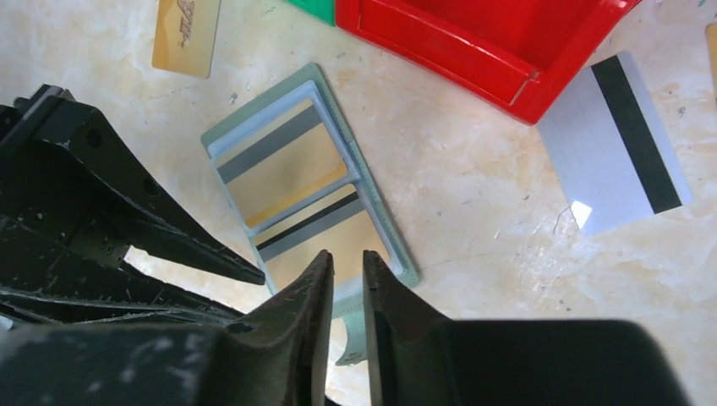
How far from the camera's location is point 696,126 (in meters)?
0.183

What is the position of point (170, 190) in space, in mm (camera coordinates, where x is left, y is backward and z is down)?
(149, -287, -12)

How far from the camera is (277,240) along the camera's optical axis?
253mm

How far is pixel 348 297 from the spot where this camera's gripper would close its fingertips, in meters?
0.103

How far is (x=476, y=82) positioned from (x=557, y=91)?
37mm

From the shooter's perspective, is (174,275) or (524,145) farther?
(174,275)

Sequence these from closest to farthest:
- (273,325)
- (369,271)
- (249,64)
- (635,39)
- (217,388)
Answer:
(217,388), (273,325), (369,271), (635,39), (249,64)

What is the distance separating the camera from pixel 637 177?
19.2 centimetres

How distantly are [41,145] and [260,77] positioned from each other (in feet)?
0.481

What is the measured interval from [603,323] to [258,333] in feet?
0.169

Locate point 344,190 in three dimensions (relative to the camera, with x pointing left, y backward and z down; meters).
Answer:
(0.009, -0.235, -0.009)

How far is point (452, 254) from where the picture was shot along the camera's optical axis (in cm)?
22.6

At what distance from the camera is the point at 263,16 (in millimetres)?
248

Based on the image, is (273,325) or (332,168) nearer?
(273,325)

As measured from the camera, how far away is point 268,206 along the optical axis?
252mm

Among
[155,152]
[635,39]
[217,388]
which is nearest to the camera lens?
[217,388]

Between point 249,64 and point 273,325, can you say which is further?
point 249,64

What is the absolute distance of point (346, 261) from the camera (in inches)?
9.38

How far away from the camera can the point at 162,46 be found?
10.81 inches

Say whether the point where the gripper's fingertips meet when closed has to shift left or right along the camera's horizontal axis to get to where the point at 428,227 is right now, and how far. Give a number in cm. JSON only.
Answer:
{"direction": "right", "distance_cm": 4.7}

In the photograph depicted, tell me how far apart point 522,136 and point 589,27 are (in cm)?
6.8

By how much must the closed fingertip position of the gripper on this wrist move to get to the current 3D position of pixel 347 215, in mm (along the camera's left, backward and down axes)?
(4, -87, -14)

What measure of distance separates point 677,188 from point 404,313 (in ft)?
0.625

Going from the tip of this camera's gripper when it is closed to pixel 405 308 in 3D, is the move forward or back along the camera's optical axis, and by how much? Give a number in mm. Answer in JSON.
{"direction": "back", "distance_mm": 63}

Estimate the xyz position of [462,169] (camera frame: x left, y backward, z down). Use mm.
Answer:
(-62, -219, -22)

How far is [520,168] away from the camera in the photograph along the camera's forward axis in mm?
209
